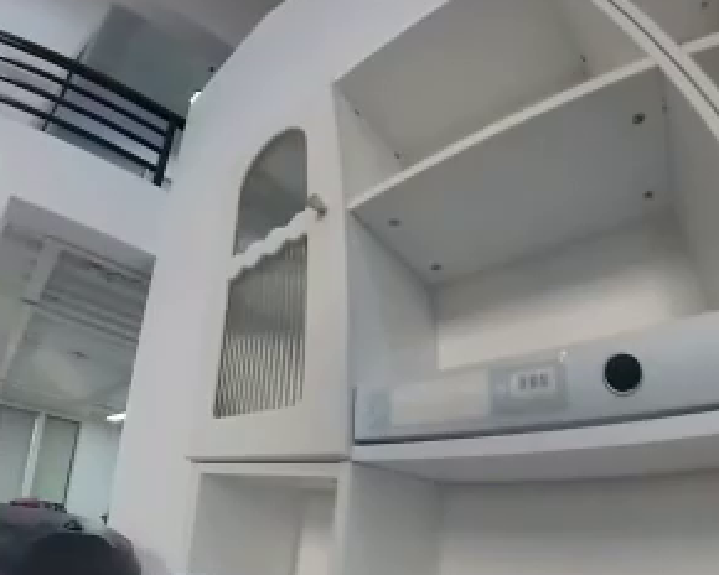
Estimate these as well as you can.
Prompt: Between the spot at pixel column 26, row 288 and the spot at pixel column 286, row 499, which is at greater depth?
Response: The spot at pixel column 26, row 288.

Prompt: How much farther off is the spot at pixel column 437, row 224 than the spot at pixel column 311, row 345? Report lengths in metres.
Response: Approximately 0.12 meters.

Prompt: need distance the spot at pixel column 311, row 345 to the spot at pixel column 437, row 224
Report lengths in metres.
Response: Approximately 0.25 meters.

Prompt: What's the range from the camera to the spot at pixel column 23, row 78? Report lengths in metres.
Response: Approximately 1.63 meters.

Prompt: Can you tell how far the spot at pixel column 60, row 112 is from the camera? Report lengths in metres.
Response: Approximately 1.85 meters.

